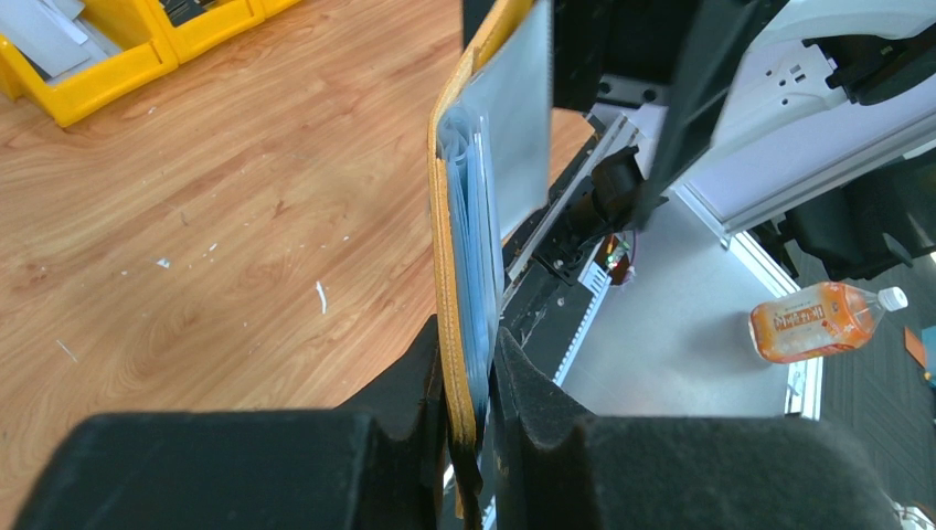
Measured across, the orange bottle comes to 4.1 inches.
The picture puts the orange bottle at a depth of 27.4 inches.
